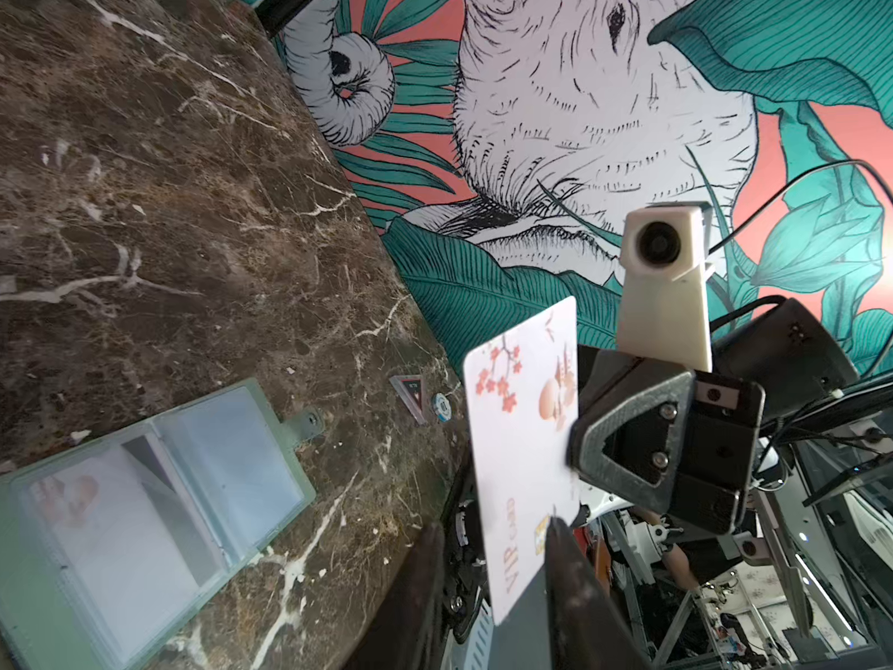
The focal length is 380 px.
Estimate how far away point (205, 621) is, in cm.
21.4
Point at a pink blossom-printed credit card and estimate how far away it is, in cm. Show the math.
Pixel: (521, 368)
Edges: (519, 324), (522, 591)
Apparent span = sqrt((522 - 519)^2 + (591 - 324)^2) = 267 px
True span: about 7.9 cm
Distance from the camera = focal length * true span / apparent span = 380 * 7.9 / 267 = 11.2 cm
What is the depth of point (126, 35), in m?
0.340
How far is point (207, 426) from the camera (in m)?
0.252
